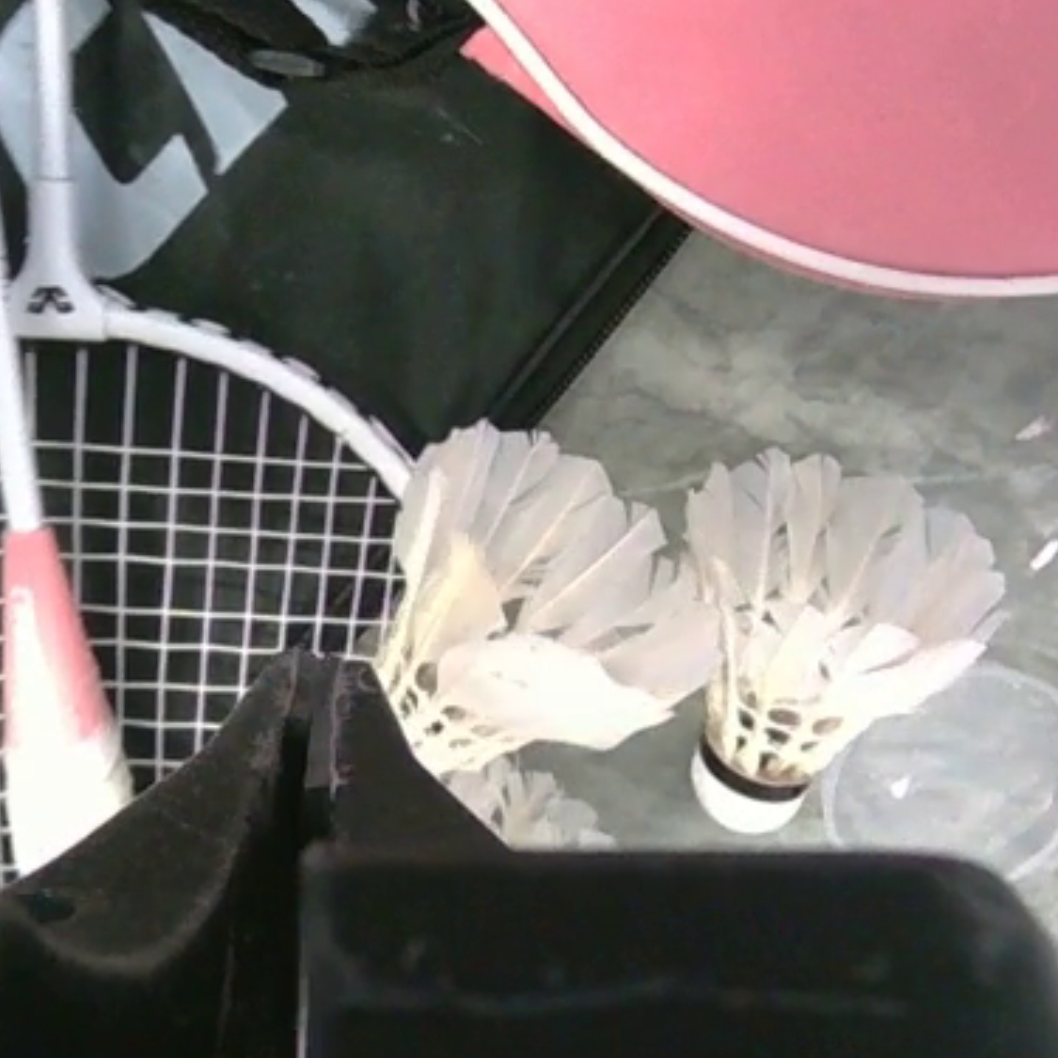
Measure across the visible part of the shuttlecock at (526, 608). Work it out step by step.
Actual span ~ 6.2 cm
Edge pixels: (443, 442), (597, 750)
Span in pixels = sqrt((597 - 443)**2 + (750 - 442)**2) = 344 px
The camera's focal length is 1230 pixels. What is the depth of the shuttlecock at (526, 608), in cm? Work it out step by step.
Depth = focal length * actual span / span in pixels = 1230 * 6.2 / 344 = 22.2 cm
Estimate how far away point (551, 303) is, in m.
0.251
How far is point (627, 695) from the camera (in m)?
0.212
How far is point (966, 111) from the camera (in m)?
0.190
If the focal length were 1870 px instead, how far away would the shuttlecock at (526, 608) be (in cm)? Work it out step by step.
Depth = focal length * actual span / span in pixels = 1870 * 6.2 / 344 = 33.7 cm
